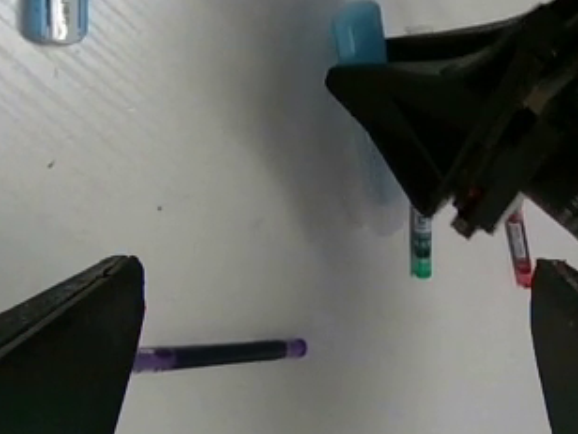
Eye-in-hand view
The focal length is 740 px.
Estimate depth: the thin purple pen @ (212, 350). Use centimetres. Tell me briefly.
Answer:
Seen from the camera, the thin purple pen @ (212, 350) lies at a depth of 33.8cm.
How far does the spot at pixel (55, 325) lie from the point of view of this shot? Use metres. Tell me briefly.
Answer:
From where the picture was taken, the spot at pixel (55, 325) is about 0.114m away.
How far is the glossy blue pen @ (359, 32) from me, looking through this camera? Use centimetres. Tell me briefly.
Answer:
The estimated depth of the glossy blue pen @ (359, 32) from the camera is 31.3cm.
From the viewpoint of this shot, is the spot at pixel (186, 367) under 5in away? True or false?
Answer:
False
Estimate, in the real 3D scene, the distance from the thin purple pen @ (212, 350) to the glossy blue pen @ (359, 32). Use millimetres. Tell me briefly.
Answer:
distance from the thin purple pen @ (212, 350) to the glossy blue pen @ (359, 32) is roughly 155mm
